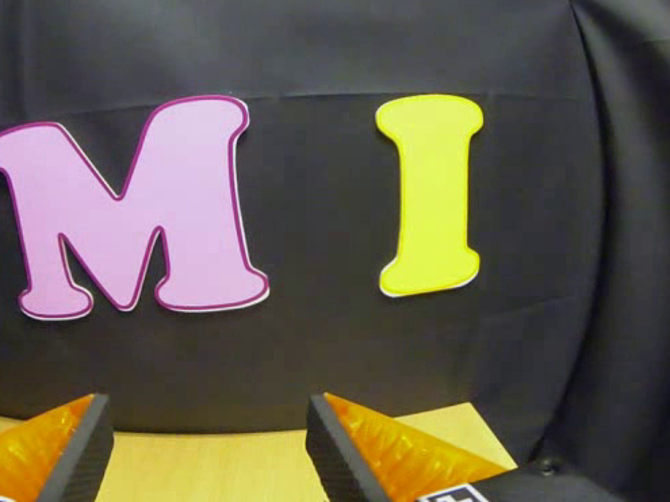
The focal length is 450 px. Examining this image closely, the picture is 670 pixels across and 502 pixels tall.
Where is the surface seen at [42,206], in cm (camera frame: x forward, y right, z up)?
(45.6, -36.9, 6.0)

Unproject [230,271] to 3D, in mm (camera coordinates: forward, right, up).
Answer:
(548, -134, -31)

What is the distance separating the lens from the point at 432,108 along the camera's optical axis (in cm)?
55.2

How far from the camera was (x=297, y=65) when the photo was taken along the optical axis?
1.622 ft

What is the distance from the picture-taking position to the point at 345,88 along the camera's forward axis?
1.697 ft

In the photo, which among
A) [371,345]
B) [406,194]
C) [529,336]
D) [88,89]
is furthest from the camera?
[529,336]

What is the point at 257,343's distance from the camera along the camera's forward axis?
601 mm

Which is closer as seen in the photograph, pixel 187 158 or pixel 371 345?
pixel 187 158

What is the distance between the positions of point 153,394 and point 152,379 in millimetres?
37

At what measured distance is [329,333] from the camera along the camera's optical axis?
0.622m

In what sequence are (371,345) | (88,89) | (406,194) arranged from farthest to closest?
(371,345) → (406,194) → (88,89)

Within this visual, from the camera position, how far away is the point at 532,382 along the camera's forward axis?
786mm

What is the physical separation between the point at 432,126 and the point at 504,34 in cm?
22.6

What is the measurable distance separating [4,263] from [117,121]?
283mm

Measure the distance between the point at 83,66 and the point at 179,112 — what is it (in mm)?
149

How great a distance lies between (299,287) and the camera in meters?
0.584

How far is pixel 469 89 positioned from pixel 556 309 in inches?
18.31

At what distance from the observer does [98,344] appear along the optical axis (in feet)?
1.788

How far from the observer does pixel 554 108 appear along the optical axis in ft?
2.002

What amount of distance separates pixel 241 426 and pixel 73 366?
30.1 centimetres

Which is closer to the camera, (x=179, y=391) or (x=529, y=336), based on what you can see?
(x=179, y=391)

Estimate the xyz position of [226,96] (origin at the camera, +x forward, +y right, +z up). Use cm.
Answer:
(48.0, -12.4, 21.2)

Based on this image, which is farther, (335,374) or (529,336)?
(529,336)
